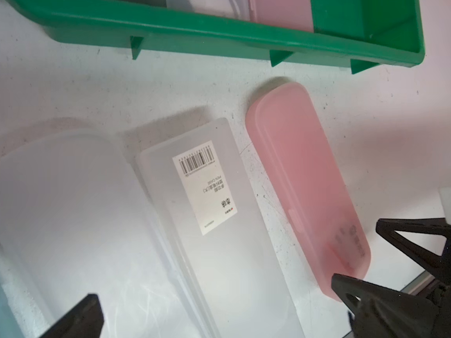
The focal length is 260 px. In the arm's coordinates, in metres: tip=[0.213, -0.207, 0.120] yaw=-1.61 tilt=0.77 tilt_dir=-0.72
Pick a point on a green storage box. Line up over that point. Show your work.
Green storage box: pixel (216, 32)
Spot straight below the gripper: (152, 254)
Gap right in the picture ≈ 0.019 m
Gap up in the picture ≈ 0.127 m
Picture right, in the arm's axes = (cos(yaw), sin(yaw)) = (cos(-1.61), sin(-1.61)) = (-0.039, -0.999)
Picture up, in the arm's axes = (-sin(yaw), cos(yaw)) = (0.999, -0.039)
Move = gap right × picture right + gap up × picture up = 0.019 × (-0.039, -0.999) + 0.127 × (0.999, -0.039) = (0.126, -0.024) m
Target = tip + move = (0.213, -0.207) + (0.126, -0.024) = (0.339, -0.231) m
Distance to move = √(0.126² + (-0.024)²) = 0.128 m
Lined up before moving (within 0.02 m)? 0.128 ≥ 0.02, so no
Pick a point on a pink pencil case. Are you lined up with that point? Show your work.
Pink pencil case: pixel (305, 182)
Spot straight below the gripper: (152, 254)
Gap right in the picture ≈ 0.142 m
Gap up in the picture ≈ 0.047 m
Picture right, in the arm's axes = (cos(yaw), sin(yaw)) = (cos(-1.61), sin(-1.61)) = (-0.039, -0.999)
Picture up, in the arm's axes = (-sin(yaw), cos(yaw)) = (0.999, -0.039)
Move = gap right × picture right + gap up × picture up = 0.142 × (-0.039, -0.999) + 0.047 × (0.999, -0.039) = (0.041, -0.144) m
Target = tip + move = (0.213, -0.207) + (0.041, -0.144) = (0.254, -0.351) m
Distance to move = √(0.041² + (-0.144)²) = 0.150 m
Lined up (within 0.02 m)? 0.150 ≥ 0.02, so no
